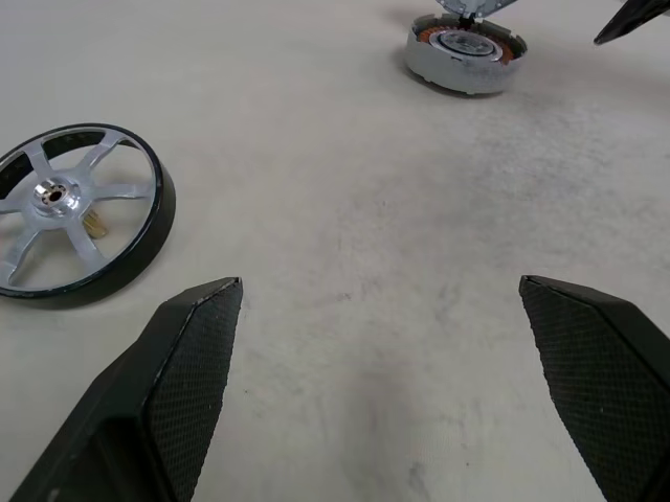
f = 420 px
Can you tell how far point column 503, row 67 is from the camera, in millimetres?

Around 308mm.

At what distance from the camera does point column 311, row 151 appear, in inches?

Close to 9.8in.

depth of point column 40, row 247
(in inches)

About 7.0in from the camera.

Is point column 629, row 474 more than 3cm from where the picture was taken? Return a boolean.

True

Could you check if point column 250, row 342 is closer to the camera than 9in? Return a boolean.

True

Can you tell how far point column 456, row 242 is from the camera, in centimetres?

About 21.5cm from the camera.

